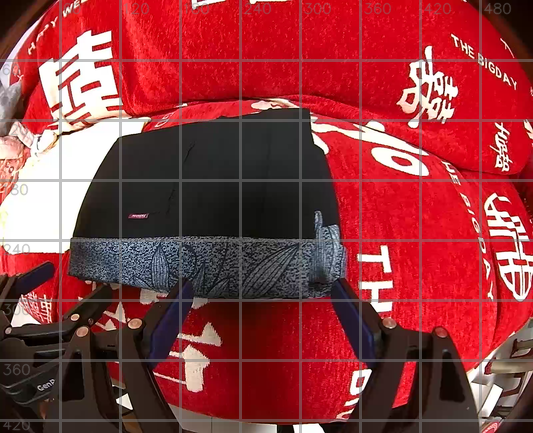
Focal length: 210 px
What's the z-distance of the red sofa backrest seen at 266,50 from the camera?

about 25.5 centimeters

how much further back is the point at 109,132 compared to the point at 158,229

about 19.9 centimeters

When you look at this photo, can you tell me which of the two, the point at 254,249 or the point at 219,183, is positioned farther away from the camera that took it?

the point at 219,183

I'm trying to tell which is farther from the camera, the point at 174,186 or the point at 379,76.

the point at 379,76

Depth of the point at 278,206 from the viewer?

about 15.4 centimeters

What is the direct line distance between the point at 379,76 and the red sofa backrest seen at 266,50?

about 21.0 centimeters

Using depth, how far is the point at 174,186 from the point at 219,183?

about 4.2 centimeters

